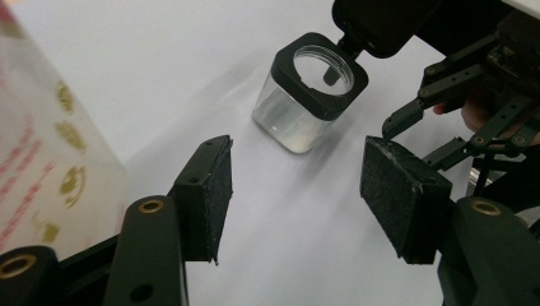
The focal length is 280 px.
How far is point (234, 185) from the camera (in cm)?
25.1
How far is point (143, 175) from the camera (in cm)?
23.1
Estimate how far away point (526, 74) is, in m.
0.192
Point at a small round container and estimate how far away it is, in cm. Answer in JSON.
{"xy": [305, 98], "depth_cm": 22.1}
